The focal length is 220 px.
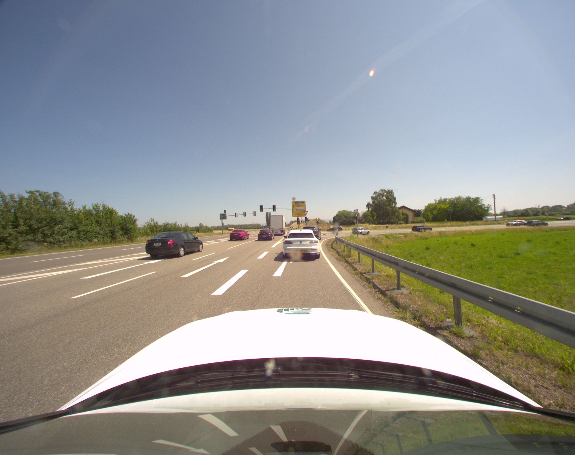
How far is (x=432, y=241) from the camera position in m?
33.4

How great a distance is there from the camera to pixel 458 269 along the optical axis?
48.1ft

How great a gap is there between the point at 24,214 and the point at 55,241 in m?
2.90

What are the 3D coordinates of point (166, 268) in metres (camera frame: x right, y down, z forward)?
(-5.02, 1.67, 8.66)

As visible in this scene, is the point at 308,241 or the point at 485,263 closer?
the point at 308,241

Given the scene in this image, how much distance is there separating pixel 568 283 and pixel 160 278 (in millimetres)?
18581

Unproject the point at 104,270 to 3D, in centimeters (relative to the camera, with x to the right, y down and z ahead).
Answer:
(-733, 173, 842)

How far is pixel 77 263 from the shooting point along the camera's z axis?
10.7 m

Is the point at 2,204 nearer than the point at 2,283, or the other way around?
the point at 2,283

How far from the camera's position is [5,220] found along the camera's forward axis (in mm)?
16304

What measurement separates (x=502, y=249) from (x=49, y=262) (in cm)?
3596

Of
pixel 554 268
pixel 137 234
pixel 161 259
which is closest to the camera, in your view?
pixel 161 259

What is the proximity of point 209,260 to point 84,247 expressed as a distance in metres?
19.2

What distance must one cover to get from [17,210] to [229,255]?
62.8 feet

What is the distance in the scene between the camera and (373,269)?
24.1 feet

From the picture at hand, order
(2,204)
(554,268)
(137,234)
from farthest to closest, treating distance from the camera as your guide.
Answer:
(137,234)
(2,204)
(554,268)

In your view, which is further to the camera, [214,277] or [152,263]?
[152,263]

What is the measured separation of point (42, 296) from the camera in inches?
206

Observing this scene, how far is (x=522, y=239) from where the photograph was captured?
30.2 m

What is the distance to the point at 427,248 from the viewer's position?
25.3 m

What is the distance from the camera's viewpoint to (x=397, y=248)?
2756 centimetres

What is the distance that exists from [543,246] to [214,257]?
3283cm

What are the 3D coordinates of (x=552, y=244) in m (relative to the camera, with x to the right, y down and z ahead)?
(28.60, 2.01, 23.54)
